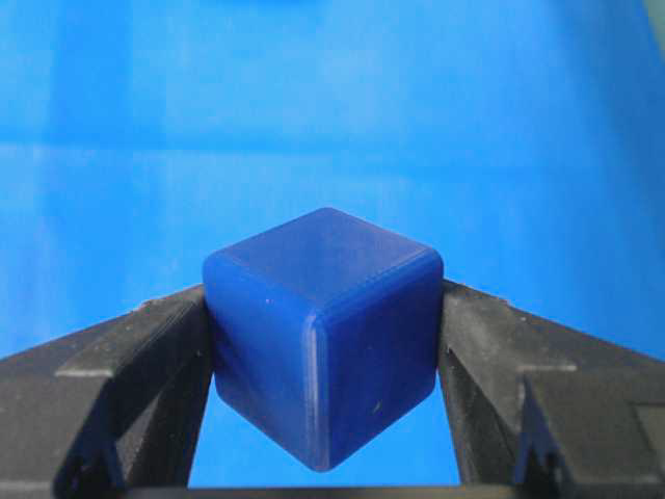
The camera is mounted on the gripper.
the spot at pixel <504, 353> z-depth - 0.10 metres.
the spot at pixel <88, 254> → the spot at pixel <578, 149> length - 0.37 metres.
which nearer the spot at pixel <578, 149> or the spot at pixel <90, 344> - The spot at pixel <90, 344>.
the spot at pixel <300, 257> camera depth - 0.13 metres.
